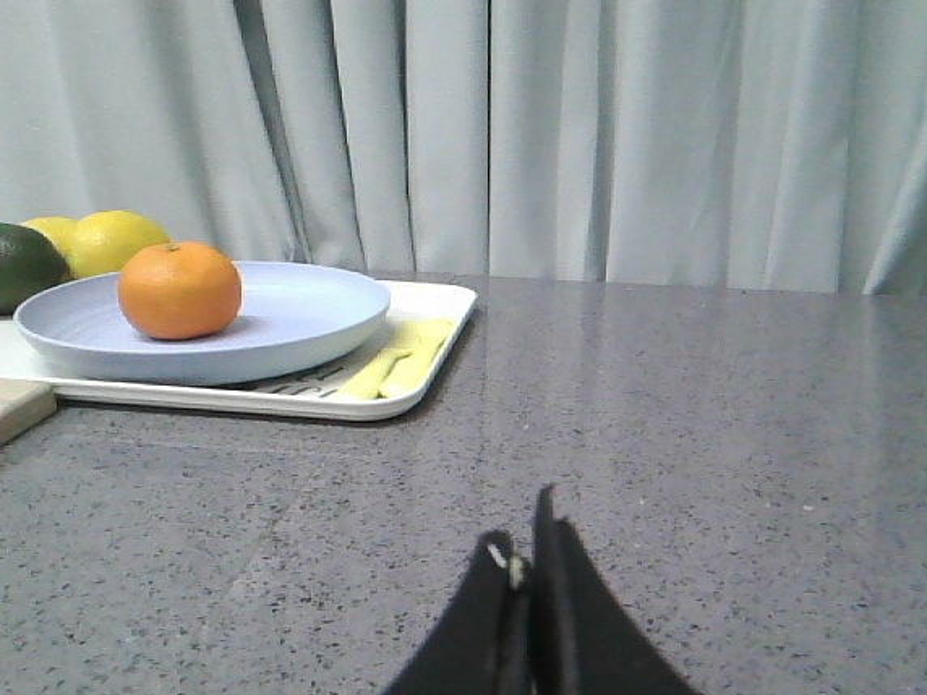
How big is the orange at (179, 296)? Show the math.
True size ~ 6.4 cm
Edges: (179, 242), (179, 339)
Size in the image = 339 - 242 = 97 px
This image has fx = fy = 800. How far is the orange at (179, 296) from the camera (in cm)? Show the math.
Depth = focal length * true size / size in the image = 800 * 6.4 / 97 = 52.8 cm
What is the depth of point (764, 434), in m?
0.433
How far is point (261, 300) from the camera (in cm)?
63.6
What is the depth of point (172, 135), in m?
0.747
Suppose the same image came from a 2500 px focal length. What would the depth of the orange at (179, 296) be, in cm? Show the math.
Depth = focal length * true size / size in the image = 2500 * 6.4 / 97 = 164.9 cm
